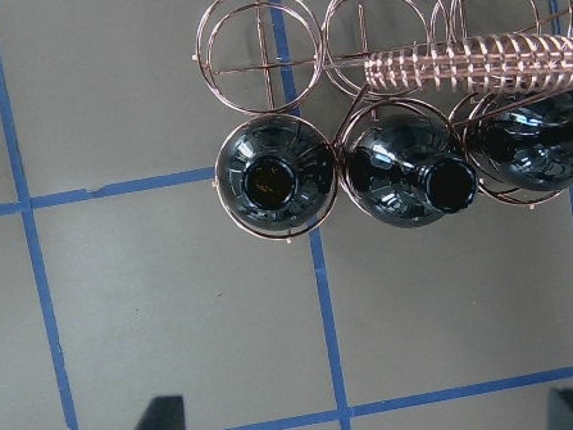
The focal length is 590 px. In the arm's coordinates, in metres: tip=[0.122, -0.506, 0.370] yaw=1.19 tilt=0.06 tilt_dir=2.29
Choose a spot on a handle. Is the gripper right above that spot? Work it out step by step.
Handle: at (495, 66)
Going straight down, the gripper lands at: (322, 233)
Offset right in the picture: about 0.050 m
Offset up in the picture: about 0.096 m
Picture right, in the arm's axes = (cos(yaw), sin(yaw)) = (cos(1.19), sin(1.19)) = (0.372, 0.928)
Picture up, in the arm's axes = (-sin(yaw), cos(yaw)) = (-0.928, 0.372)
Move = offset right * picture right + offset up * picture up = 0.050 * (0.372, 0.928) + 0.096 * (-0.928, 0.372) = (-0.070, 0.082) m
New position = tip + move = (0.122, -0.506) + (-0.070, 0.082) = (0.052, -0.424) m
Distance to move = sqrt((-0.070)^2 + 0.082^2) = 0.108 m
Lined up (within 0.02 m)? 0.108 >= 0.02, so no
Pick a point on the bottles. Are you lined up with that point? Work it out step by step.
Bottles: at (410, 175)
Going straight down, the gripper lands at: (322, 233)
Offset right in the picture: about 0.041 m
Offset up in the picture: about 0.057 m
Picture right, in the arm's axes = (cos(yaw), sin(yaw)) = (cos(1.19), sin(1.19)) = (0.372, 0.928)
Picture up, in the arm's axes = (-sin(yaw), cos(yaw)) = (-0.928, 0.372)
Move = offset right * picture right + offset up * picture up = 0.041 * (0.372, 0.928) + 0.057 * (-0.928, 0.372) = (-0.038, 0.059) m
New position = tip + move = (0.122, -0.506) + (-0.038, 0.059) = (0.084, -0.447) m
Distance to move = sqrt((-0.038)^2 + 0.059^2) = 0.070 m
Lined up (within 0.02 m)? 0.070 >= 0.02, so no
